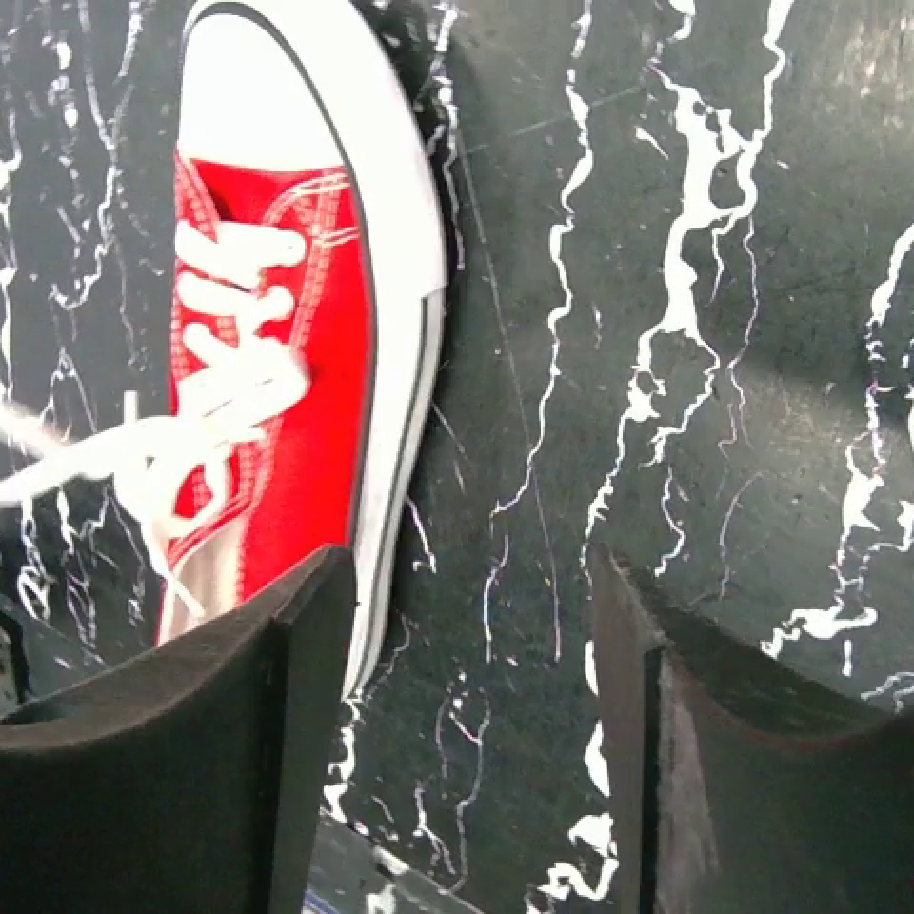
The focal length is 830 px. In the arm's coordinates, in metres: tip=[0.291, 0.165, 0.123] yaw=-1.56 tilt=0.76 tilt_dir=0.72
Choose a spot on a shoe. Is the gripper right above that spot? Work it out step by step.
Shoe: at (259, 476)
Spot straight below the gripper: (679, 421)
Gap right in the image ≈ -0.118 m
Gap up in the image ≈ -0.023 m
Image right, in the arm's axes = (cos(yaw), sin(yaw)) = (cos(-1.56), sin(-1.56)) = (0.011, -1.000)
Image up, in the arm's axes = (-sin(yaw), cos(yaw)) = (1.000, 0.011)
Move = gap right × image right + gap up × image up = -0.118 × (0.011, -1.000) + (-0.023) × (1.000, 0.011) = (-0.024, 0.118) m
Target = tip + move = (0.291, 0.165) + (-0.024, 0.118) = (0.267, 0.283) m
Length of the move = √((-0.024)² + 0.118²) = 0.120 m
Lined up (within 0.02 m)? 0.120 ≥ 0.02, so no
